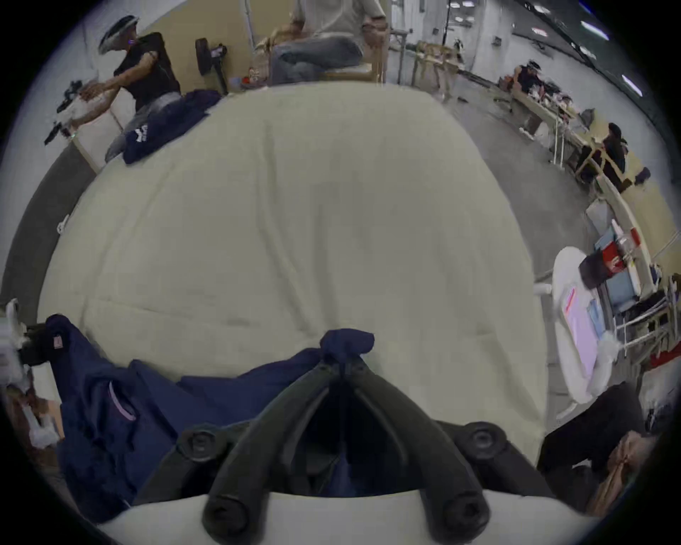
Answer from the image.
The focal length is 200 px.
Prompt: Estimate depth: the surface at (305, 100).
Response: 40.6 cm

Prompt: Tell me: the surface at (384, 138) or the surface at (365, 424), which is nearer the camera?
Response: the surface at (365, 424)

Prompt: between the surface at (436, 142) and the surface at (311, 184) which is further from camera
Response: the surface at (436, 142)

Prompt: the surface at (314, 157) or the surface at (253, 270) nearer to camera
Response: the surface at (253, 270)

Prompt: how far away is the surface at (305, 100) from the surface at (365, 424)
Response: 63.1 cm

